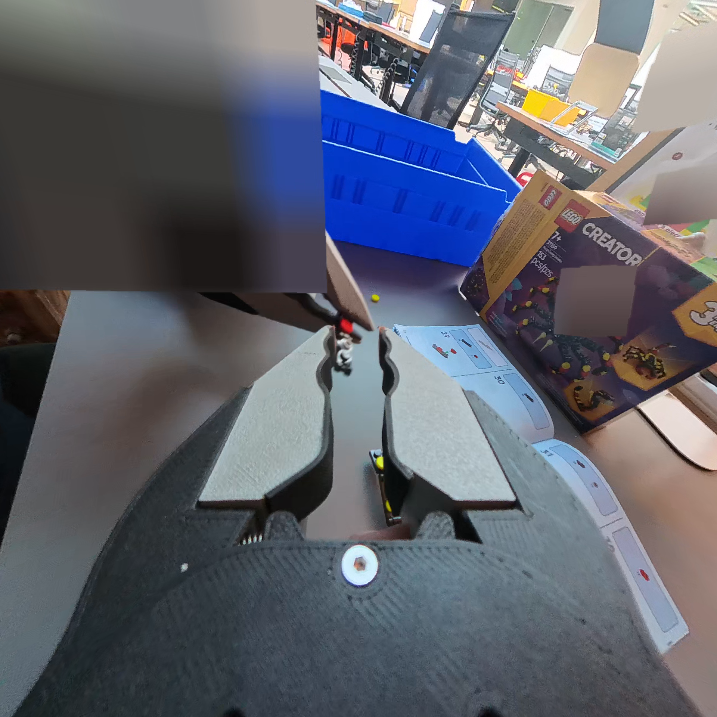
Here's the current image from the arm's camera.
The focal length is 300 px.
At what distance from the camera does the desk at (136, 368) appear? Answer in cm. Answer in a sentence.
The camera is 20.3 centimeters from the desk at (136, 368).
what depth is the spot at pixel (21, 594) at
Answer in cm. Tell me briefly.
12.7 centimeters from the camera.
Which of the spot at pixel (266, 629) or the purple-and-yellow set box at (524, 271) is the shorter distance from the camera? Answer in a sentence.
The spot at pixel (266, 629) is nearer.
